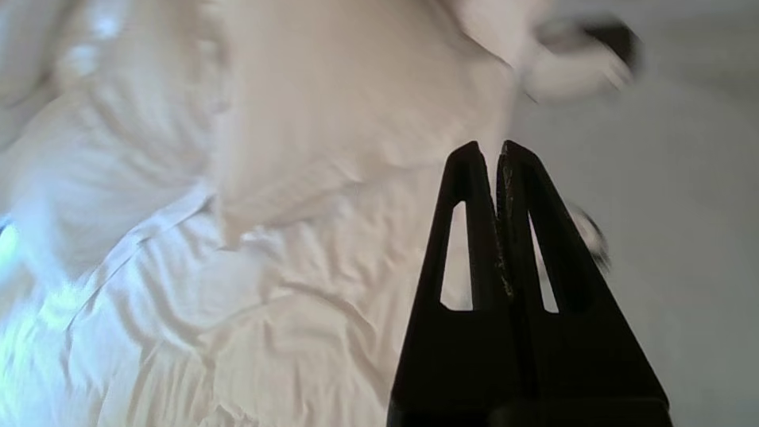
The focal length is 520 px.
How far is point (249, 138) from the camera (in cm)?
70.3
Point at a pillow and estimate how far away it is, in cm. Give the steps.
Position in the image: (355, 103)
Opposite edges: (228, 65), (454, 44)
Apparent size = sqrt((454 - 228)^2 + (65 - 44)^2) = 227 px
True size: about 31.1 cm
Depth = focal length * true size / apparent size = 520 * 31.1 / 227 = 71.2 cm
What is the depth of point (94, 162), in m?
0.897
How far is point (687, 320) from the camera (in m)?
0.261
